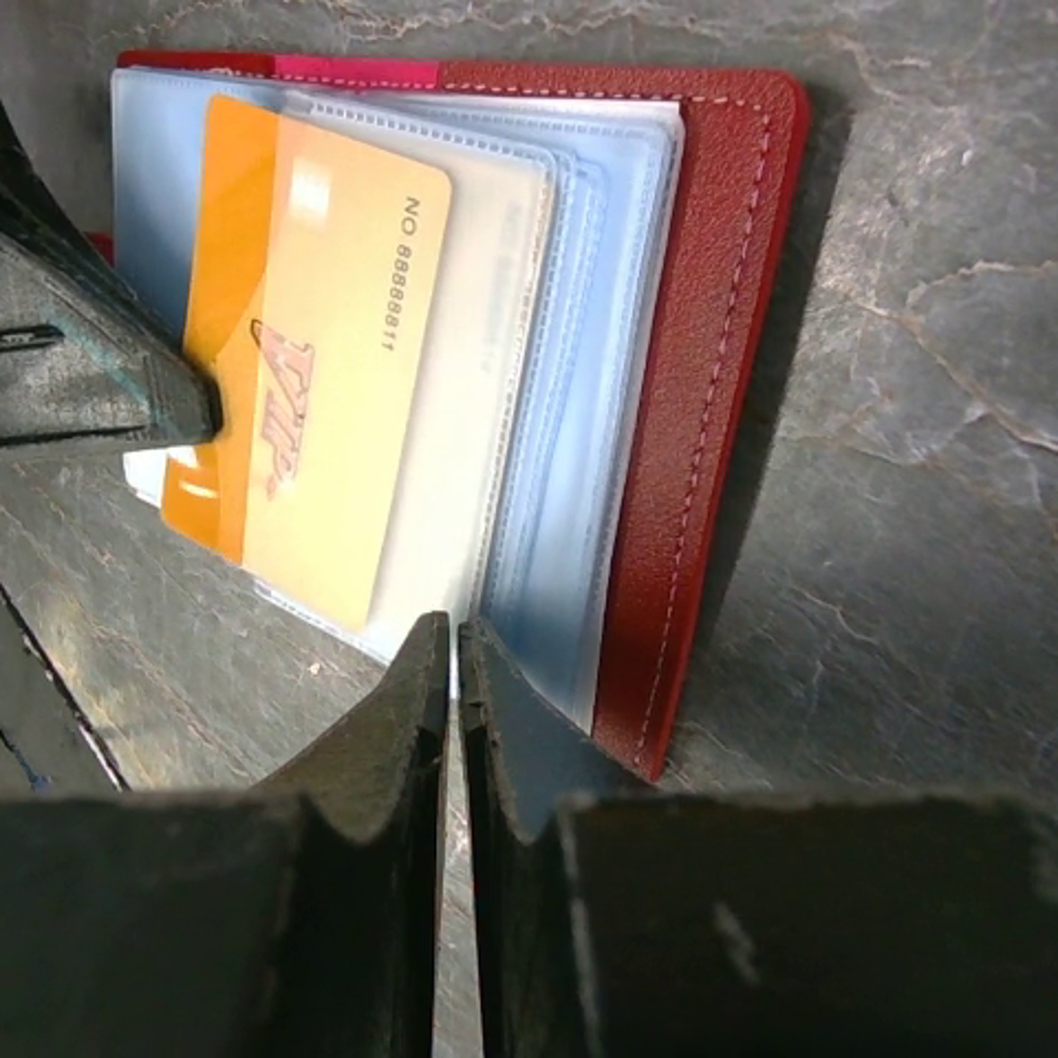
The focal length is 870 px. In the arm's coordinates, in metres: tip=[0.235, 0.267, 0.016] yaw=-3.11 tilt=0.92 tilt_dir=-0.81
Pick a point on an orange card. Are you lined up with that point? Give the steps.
Orange card: pixel (320, 236)
Where the gripper would land if it went straight down: (489, 619)
Error right in the image ≈ -0.021 m
Error up in the image ≈ 0.066 m
Image right, in the arm's axes = (cos(yaw), sin(yaw)) = (cos(-3.11), sin(-3.11)) = (-1.000, -0.032)
Image up, in the arm's axes = (-sin(yaw), cos(yaw)) = (0.032, -1.000)
Move = error right × image right + error up × image up = -0.021 × (-1.000, -0.032) + 0.066 × (0.032, -1.000) = (0.023, -0.065) m
New position = tip + move = (0.235, 0.267) + (0.023, -0.065) = (0.258, 0.202) m
Length of the move = √(0.023² + (-0.065)²) = 0.069 m
Lined up (within 0.02 m)? 0.069 ≥ 0.02, so no
